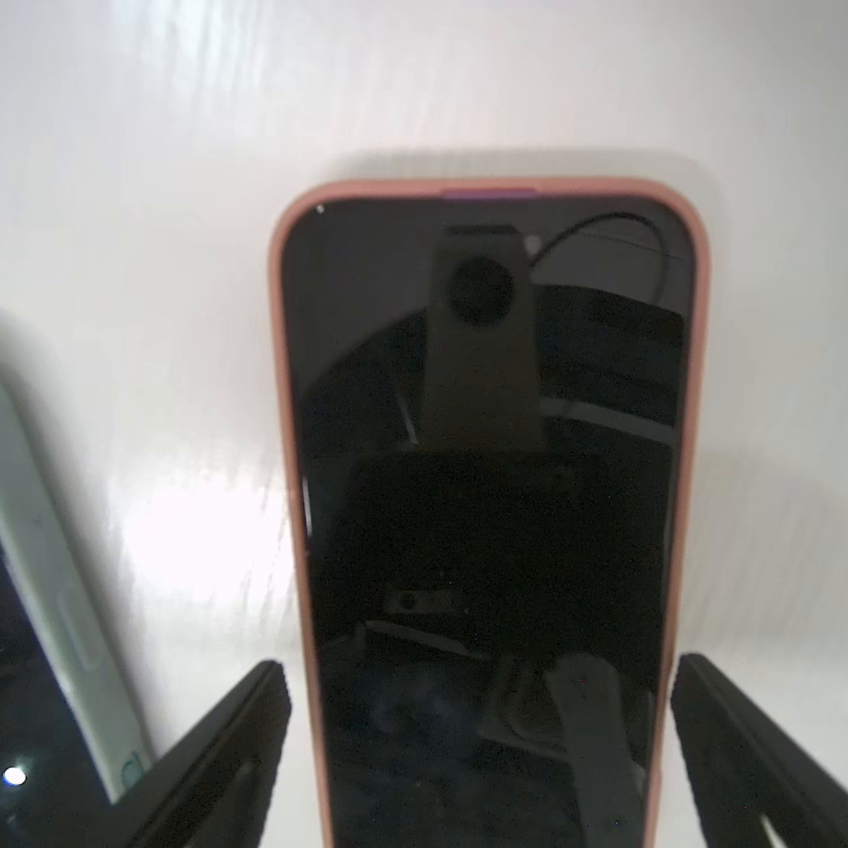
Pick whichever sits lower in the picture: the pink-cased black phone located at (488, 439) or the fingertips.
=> the fingertips
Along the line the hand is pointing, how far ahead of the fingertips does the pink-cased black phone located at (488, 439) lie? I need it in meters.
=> 0.014
